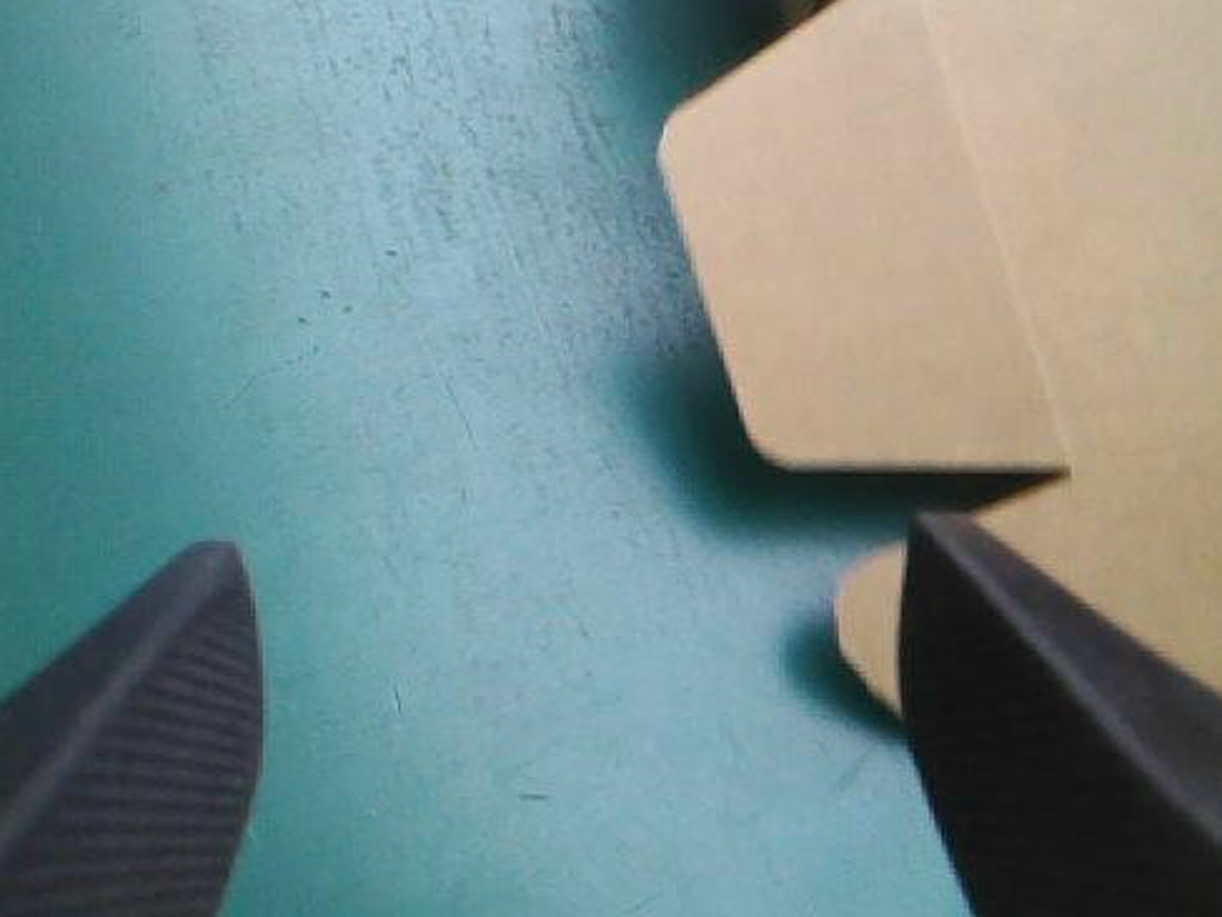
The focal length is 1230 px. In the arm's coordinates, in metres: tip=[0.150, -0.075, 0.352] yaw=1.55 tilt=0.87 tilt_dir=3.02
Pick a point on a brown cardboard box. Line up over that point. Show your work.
Brown cardboard box: at (1035, 211)
Spot straight below the gripper: (463, 859)
Offset right in the picture: about 0.135 m
Offset up in the picture: about 0.136 m
Picture right, in the arm's axes = (cos(yaw), sin(yaw)) = (cos(1.55), sin(1.55)) = (0.021, 1.000)
Picture up, in the arm's axes = (-sin(yaw), cos(yaw)) = (-1.000, 0.021)
Move = offset right * picture right + offset up * picture up = 0.135 * (0.021, 1.000) + 0.136 * (-1.000, 0.021) = (-0.133, 0.138) m
Target = tip + move = (0.150, -0.075) + (-0.133, 0.138) = (0.017, 0.063) m
Distance to move = sqrt((-0.133)^2 + 0.138^2) = 0.192 m
Lined up already (within 0.02 m)? 0.192 >= 0.02, so no
